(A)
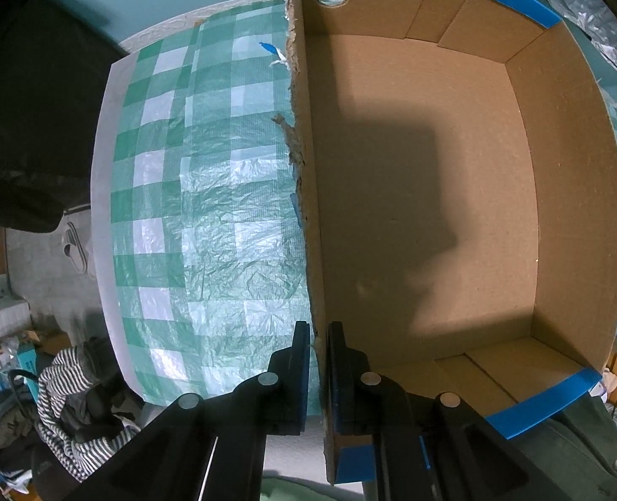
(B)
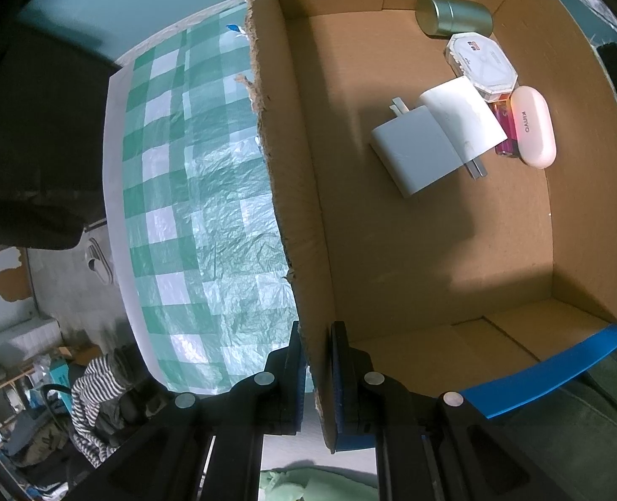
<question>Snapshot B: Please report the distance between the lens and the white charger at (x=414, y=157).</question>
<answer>about 0.151 meters</answer>
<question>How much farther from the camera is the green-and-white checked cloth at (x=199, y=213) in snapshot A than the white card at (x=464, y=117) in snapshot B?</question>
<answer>0.050 meters</answer>
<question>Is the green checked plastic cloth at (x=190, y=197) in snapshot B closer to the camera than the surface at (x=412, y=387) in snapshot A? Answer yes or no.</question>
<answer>no</answer>
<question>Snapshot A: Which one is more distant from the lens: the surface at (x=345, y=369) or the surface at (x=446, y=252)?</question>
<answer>the surface at (x=446, y=252)</answer>
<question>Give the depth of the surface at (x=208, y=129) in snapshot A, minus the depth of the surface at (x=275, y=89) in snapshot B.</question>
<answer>0.087 meters</answer>
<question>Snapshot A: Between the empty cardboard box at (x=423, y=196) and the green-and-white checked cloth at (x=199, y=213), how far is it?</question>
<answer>about 0.175 meters</answer>
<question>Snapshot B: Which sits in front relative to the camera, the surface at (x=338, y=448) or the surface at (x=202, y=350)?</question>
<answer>the surface at (x=338, y=448)</answer>
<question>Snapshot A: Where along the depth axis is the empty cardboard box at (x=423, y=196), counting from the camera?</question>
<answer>about 0.183 meters</answer>
